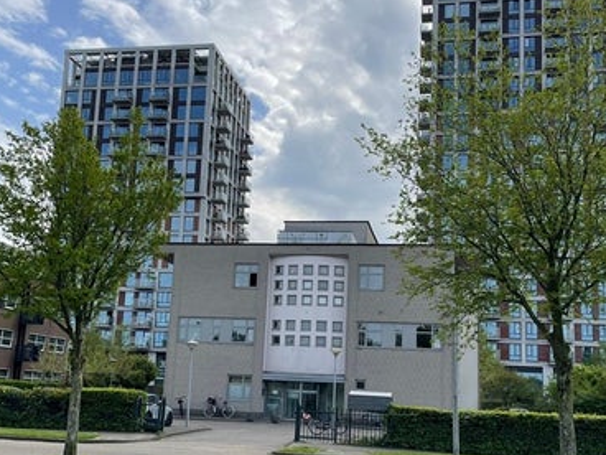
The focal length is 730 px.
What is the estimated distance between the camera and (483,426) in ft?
88.5

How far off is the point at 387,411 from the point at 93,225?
53.3 ft

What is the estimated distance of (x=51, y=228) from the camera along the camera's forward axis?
56.2ft

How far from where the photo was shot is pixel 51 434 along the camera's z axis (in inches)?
1001

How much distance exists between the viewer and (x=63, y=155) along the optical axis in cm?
1726

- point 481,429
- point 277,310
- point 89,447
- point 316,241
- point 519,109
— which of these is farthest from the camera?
point 316,241

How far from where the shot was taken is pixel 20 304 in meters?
17.7

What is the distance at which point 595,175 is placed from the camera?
51.4 feet

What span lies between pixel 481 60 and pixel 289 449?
14.3 m

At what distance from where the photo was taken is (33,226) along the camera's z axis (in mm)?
17005

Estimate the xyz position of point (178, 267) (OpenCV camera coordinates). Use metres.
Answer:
(-9.27, 3.02, 54.00)

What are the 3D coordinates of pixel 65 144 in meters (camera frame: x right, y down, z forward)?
(-5.68, -1.98, 17.38)

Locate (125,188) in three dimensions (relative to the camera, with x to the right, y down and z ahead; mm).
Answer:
(-4378, -950, 17986)

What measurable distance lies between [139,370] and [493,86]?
44.3 meters

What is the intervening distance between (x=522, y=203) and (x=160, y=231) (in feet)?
29.1

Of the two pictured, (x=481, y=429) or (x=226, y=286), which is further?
(x=226, y=286)

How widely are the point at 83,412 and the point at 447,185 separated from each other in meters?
20.0

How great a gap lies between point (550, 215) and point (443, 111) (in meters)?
3.46

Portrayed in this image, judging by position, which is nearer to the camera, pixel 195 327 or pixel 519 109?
pixel 519 109

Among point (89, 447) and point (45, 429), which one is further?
point (45, 429)

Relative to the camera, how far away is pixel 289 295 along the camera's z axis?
52.4 m

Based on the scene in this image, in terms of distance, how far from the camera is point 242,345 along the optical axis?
5185 cm

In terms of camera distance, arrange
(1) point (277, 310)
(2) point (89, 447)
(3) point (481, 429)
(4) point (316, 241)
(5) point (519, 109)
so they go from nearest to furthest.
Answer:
(5) point (519, 109)
(2) point (89, 447)
(3) point (481, 429)
(1) point (277, 310)
(4) point (316, 241)
